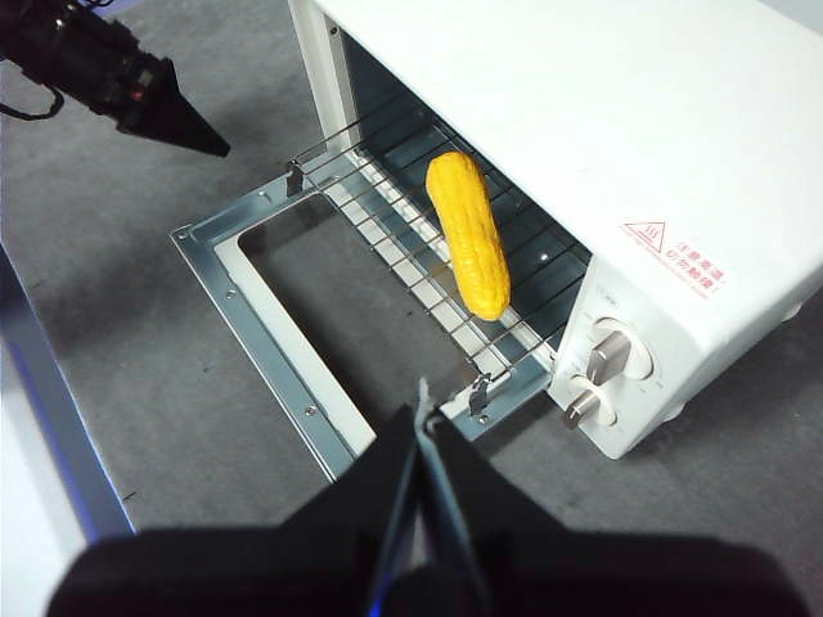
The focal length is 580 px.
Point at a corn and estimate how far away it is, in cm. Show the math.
Pixel: (470, 237)
Endpoints: (447, 244), (496, 228)
Apparent span = √((496 - 447)² + (244 - 228)²) = 52 px
Actual span ≈ 3.5 cm
Depth = focal length · actual span / apparent span = 580 · 3.5 / 52 = 39.0 cm
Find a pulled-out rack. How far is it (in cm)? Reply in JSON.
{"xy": [400, 246], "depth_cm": 51.1}
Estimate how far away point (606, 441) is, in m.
0.380
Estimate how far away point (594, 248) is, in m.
0.266
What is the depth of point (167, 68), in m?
0.439
